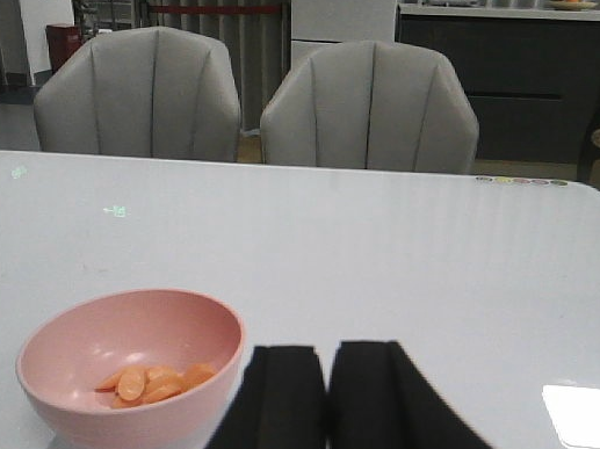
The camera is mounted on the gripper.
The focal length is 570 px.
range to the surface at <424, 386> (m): 0.101
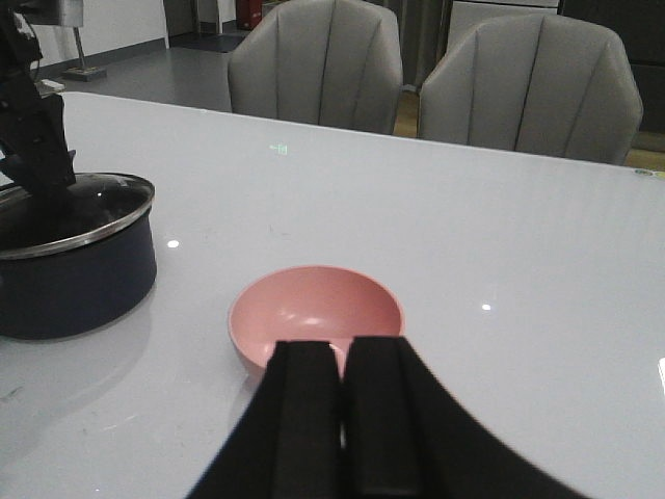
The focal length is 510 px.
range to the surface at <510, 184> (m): 0.754
